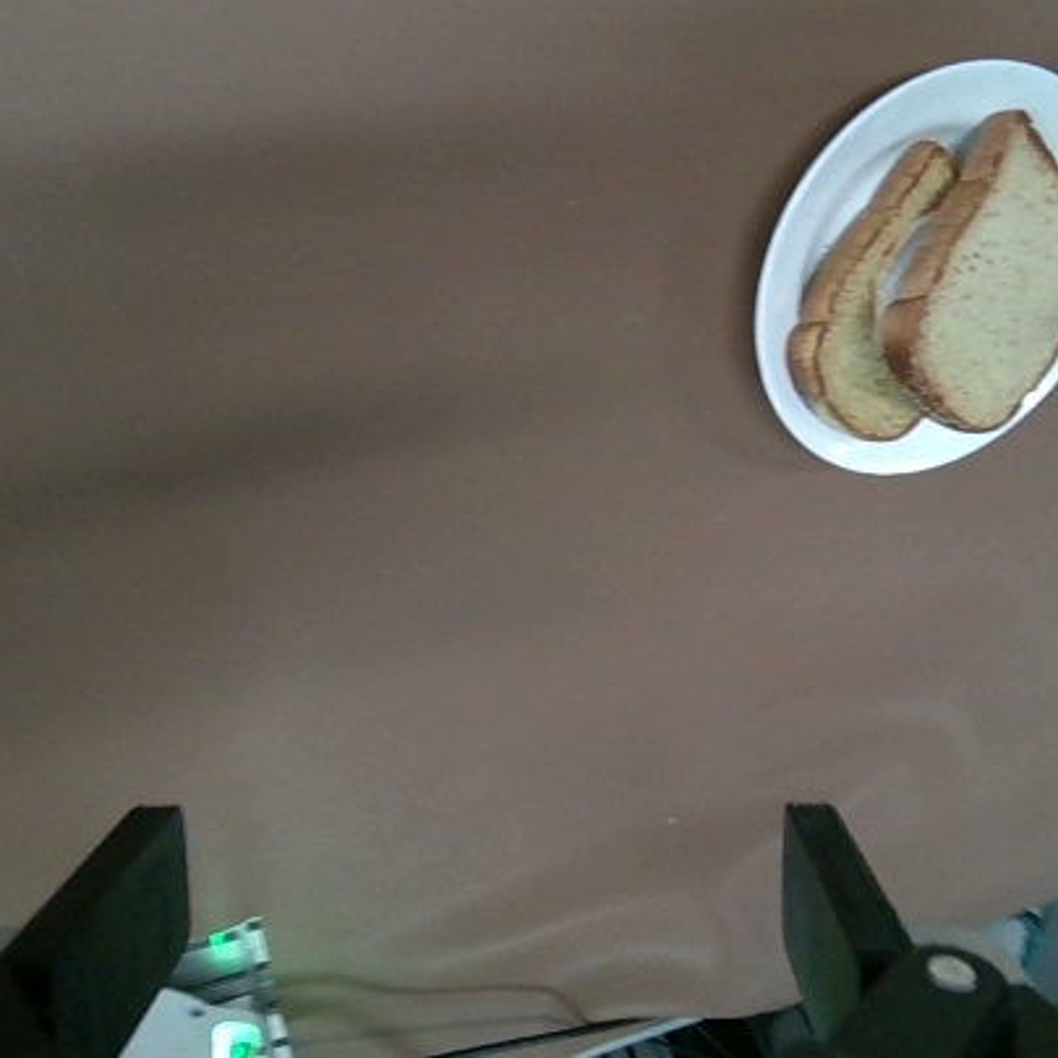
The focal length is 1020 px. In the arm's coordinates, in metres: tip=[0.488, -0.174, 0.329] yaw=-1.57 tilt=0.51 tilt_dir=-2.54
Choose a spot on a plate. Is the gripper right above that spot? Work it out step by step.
Plate: pixel (941, 105)
Where the gripper would land: (292, 243)
Offset right in the image ≈ 0.315 m
Offset up in the image ≈ 0.037 m
Image right, in the arm's axes = (cos(yaw), sin(yaw)) = (cos(-1.57), sin(-1.57)) = (0.001, -1.000)
Image up, in the arm's axes = (-sin(yaw), cos(yaw)) = (1.000, 0.001)
Move = offset right × image right + offset up × image up = 0.315 × (0.001, -1.000) + 0.037 × (1.000, 0.001) = (0.037, -0.315) m
Goal = tip + move = (0.488, -0.174) + (0.037, -0.315) = (0.525, -0.489) m
Length of the move = √(0.037² + (-0.315)²) = 0.317 m
Lined up (within 0.02 m)? 0.317 ≥ 0.02, so no
